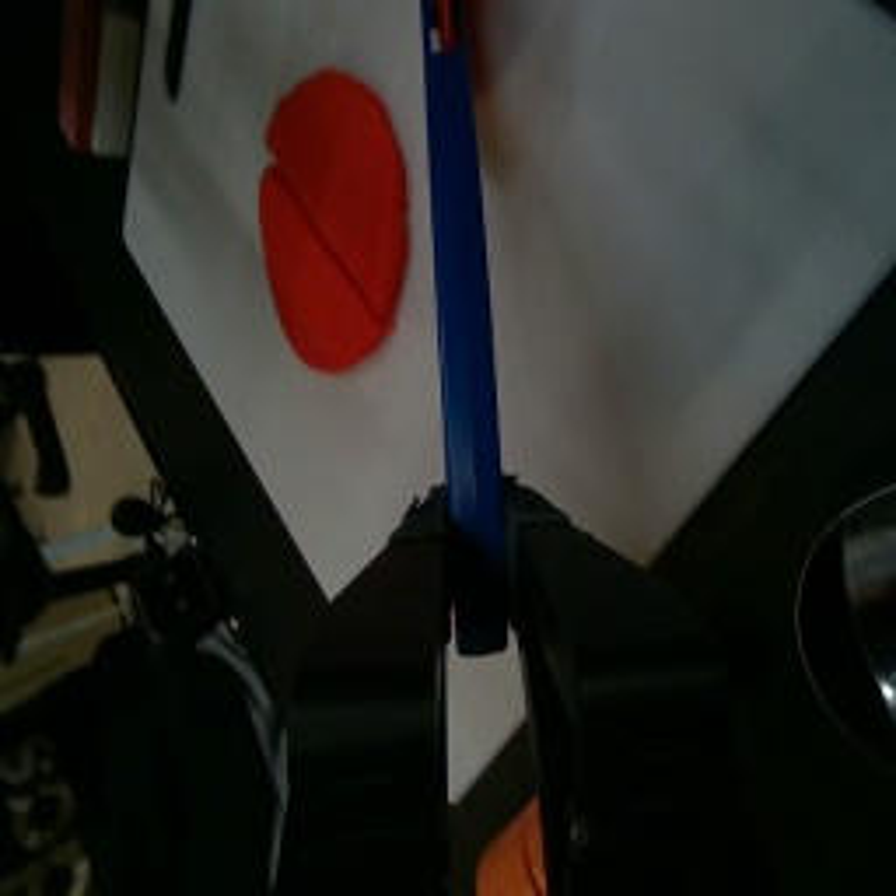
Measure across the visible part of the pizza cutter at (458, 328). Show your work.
Physical span ≈ 1.2 cm
Edges: (438, 329), (491, 327)
Span in pixels = √((491 − 438)² + (329 − 327)²) = 53 px
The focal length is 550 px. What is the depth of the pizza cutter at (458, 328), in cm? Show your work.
Depth = focal length × physical span ÷ span in pixels = 550 × 1.2 ÷ 53 = 12.5 cm
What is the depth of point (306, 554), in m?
0.322
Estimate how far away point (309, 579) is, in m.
0.325
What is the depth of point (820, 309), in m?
0.154
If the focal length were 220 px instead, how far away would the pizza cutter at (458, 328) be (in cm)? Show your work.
Depth = focal length × physical span ÷ span in pixels = 220 × 1.2 ÷ 53 = 5.0 cm
